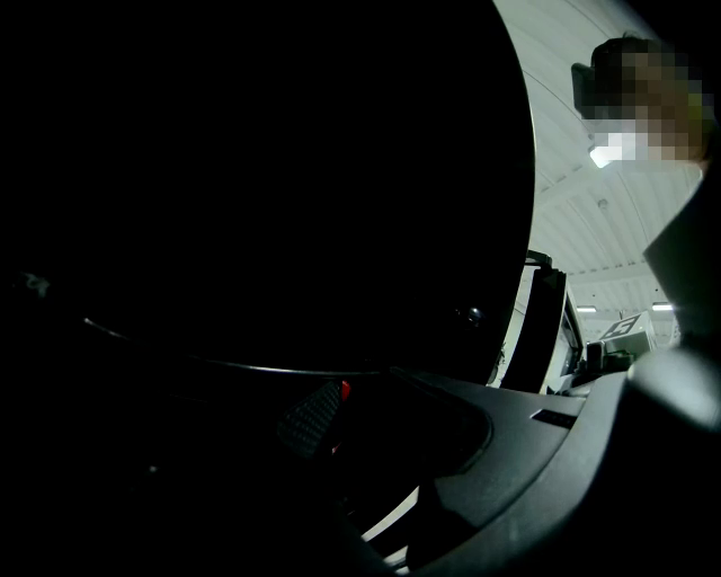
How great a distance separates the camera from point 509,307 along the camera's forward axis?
16.5 cm

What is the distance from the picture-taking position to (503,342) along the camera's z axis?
161mm

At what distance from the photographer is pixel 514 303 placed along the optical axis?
0.164m

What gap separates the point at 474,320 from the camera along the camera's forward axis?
0.575ft
